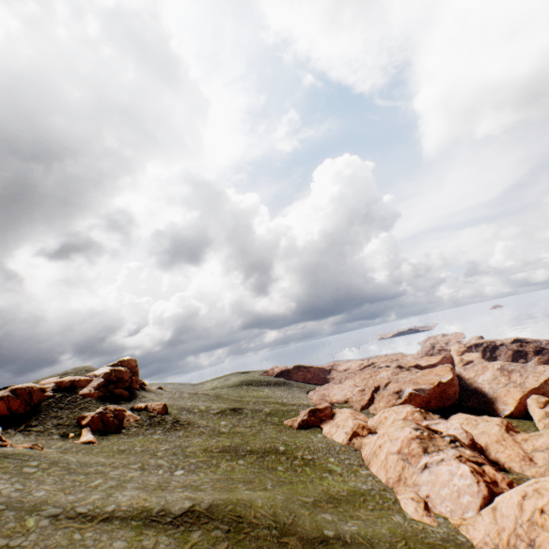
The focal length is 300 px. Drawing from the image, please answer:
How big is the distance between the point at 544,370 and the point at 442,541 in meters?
72.8

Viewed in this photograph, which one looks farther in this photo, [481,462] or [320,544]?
[481,462]

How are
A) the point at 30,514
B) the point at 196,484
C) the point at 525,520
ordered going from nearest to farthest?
the point at 30,514 → the point at 525,520 → the point at 196,484

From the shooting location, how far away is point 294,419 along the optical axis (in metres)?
57.7

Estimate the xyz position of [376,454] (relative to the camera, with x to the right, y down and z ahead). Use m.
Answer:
(13.28, 23.65, 38.46)

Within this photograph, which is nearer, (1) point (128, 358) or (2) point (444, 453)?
(2) point (444, 453)

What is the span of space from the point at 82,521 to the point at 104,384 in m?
38.4

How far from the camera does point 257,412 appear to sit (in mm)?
62065

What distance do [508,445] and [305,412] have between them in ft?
108

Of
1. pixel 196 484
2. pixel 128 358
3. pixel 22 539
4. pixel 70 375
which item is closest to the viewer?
pixel 22 539

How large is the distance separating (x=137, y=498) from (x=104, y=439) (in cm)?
2391

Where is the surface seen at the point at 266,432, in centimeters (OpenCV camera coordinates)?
(-130, 2730, 5074)

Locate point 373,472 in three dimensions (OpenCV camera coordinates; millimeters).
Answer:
(12308, 24744, 36614)

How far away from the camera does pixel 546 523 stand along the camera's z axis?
21.3 m

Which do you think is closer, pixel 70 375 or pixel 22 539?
pixel 22 539

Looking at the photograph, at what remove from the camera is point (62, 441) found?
1572 inches

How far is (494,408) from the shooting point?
69.1 metres

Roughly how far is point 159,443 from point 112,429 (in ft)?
26.7

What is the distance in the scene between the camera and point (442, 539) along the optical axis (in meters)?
23.6

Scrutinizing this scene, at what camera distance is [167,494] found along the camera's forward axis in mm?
24338

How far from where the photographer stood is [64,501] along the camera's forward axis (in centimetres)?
2099

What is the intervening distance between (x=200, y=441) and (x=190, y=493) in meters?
19.3

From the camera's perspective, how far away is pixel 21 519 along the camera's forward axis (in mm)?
18374
